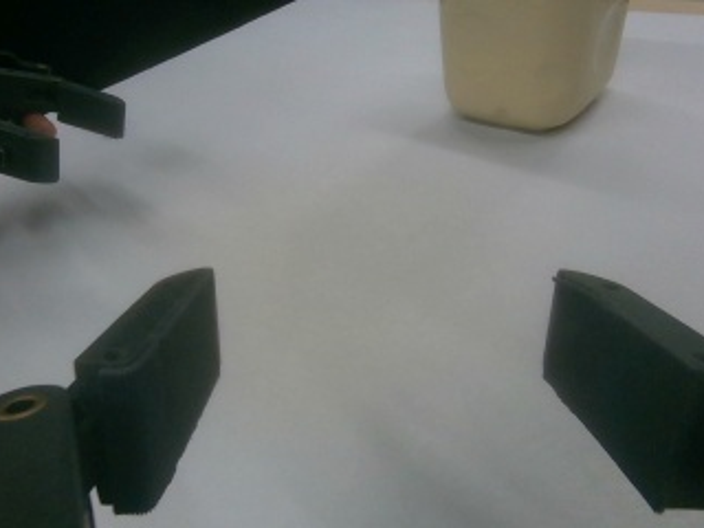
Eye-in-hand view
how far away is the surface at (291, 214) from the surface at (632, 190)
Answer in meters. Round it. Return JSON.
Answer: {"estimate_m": 0.17}
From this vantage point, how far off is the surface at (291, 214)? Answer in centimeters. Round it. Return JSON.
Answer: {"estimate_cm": 27}
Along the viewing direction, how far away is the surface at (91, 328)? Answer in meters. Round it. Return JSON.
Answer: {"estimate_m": 0.23}
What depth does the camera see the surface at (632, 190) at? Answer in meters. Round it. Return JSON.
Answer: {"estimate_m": 0.23}
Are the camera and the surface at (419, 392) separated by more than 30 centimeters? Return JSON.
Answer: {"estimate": false}
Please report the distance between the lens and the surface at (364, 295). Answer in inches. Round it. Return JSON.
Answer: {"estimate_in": 8}
